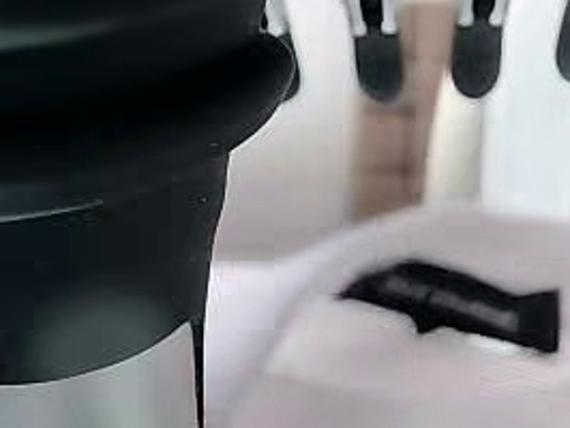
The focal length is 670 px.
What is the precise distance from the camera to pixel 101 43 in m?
0.049

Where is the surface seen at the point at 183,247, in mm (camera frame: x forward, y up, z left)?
(58, -3, 8)

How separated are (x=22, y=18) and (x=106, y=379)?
0.100ft

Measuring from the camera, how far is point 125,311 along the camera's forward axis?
0.058m

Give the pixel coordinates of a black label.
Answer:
[457, 302]

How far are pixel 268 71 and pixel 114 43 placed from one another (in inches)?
0.57

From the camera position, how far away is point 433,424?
0.519ft

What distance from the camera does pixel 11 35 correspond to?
4.4cm

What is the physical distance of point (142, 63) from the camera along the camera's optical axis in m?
0.051

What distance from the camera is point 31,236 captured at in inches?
2.06

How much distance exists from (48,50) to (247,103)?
1.6 cm

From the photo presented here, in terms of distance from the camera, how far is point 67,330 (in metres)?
0.057

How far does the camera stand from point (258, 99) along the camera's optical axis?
2.28 inches

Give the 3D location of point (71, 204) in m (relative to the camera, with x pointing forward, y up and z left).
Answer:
(0.049, 0.001, 0.014)
